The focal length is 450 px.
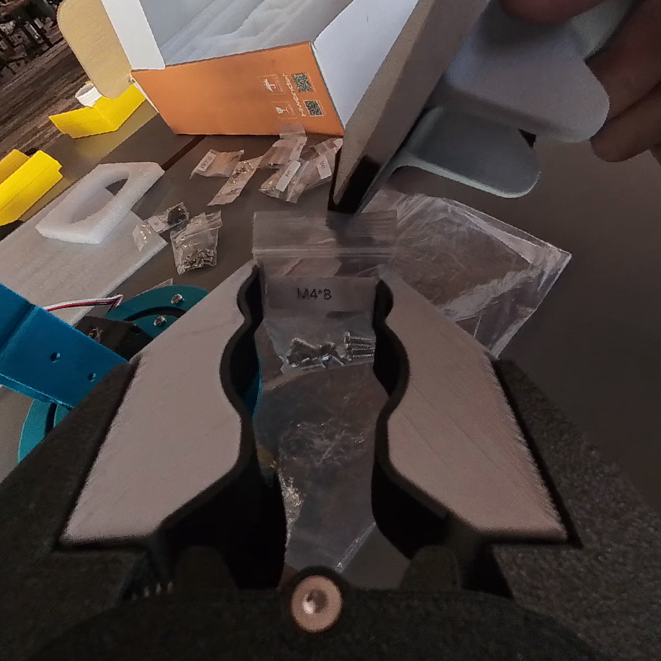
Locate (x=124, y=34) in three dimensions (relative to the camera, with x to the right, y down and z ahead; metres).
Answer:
(-0.219, -0.317, 0.464)

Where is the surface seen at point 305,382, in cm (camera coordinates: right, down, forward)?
(-1.5, 3.0, 27.3)

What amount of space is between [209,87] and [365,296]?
435 mm

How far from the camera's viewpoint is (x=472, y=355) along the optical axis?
96 mm

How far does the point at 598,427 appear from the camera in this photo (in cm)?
20.1

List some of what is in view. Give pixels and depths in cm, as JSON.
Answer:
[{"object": "orange box", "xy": [239, 99], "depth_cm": 44.5}]

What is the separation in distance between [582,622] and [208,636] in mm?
43

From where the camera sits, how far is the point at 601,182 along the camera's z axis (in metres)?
0.28

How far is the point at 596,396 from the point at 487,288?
8.1cm

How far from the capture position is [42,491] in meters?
0.07

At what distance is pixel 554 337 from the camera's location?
9.11 inches

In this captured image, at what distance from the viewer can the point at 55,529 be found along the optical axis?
0.208ft

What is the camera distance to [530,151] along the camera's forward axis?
0.505 ft

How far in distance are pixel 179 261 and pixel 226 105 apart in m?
0.19

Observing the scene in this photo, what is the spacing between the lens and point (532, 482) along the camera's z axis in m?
0.07
